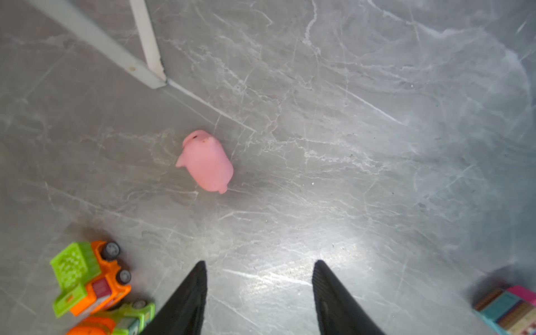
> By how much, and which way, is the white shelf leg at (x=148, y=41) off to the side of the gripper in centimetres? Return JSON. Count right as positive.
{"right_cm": -9.0}
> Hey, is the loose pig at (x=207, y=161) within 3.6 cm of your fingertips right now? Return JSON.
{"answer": false}
